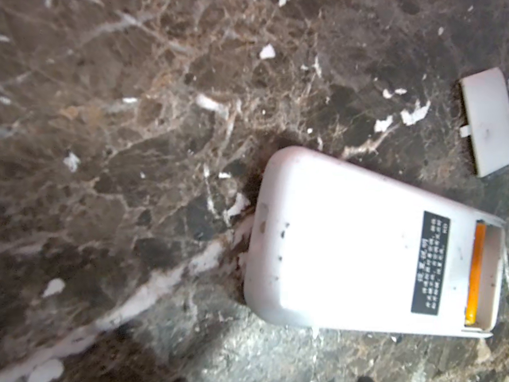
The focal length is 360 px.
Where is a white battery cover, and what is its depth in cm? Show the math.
Pixel: (487, 119)
Opposite edges: (480, 72), (492, 172)
Span in pixels = sqrt((492 - 480)^2 + (172 - 72)^2) = 101 px
True span: about 4.9 cm
Distance from the camera = focal length * true span / span in pixels = 360 * 4.9 / 101 = 17.5 cm
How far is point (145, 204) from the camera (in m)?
0.107
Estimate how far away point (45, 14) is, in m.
0.094
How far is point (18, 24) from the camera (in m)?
0.091
